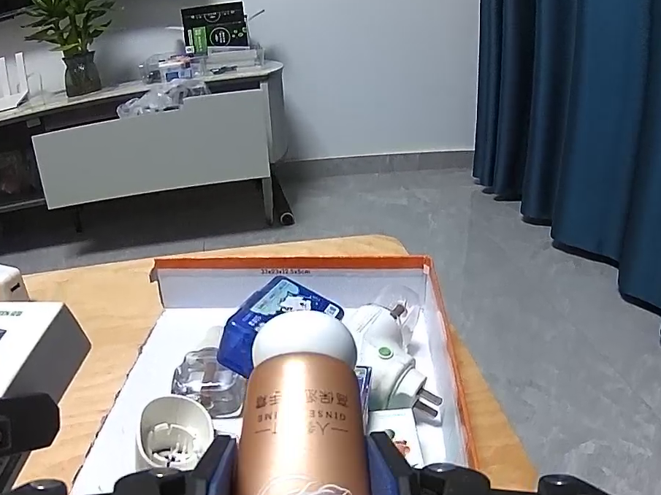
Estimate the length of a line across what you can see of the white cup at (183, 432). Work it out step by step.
Physical size ≈ 4.1 cm
Opposite edges: (137, 432), (214, 432)
Size in pixels = 214 - 137 = 77 px
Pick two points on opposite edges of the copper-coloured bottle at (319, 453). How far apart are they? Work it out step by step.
Physical size ≈ 3.1 cm
Opposite edges: (237, 453), (366, 453)
Size in pixels = 366 - 237 = 129 px
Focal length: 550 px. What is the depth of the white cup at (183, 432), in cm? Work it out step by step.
Distance = focal length * physical size / size in pixels = 550 * 4.1 / 77 = 29.3 cm
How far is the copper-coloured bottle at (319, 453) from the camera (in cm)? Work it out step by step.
Distance = focal length * physical size / size in pixels = 550 * 3.1 / 129 = 13.2 cm
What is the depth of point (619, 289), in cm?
119.0
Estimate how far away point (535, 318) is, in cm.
111.9
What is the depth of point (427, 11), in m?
1.612
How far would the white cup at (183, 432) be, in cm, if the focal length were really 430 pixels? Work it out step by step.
Distance = focal length * physical size / size in pixels = 430 * 4.1 / 77 = 22.9 cm
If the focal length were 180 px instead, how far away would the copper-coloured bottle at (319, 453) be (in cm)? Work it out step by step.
Distance = focal length * physical size / size in pixels = 180 * 3.1 / 129 = 4.3 cm
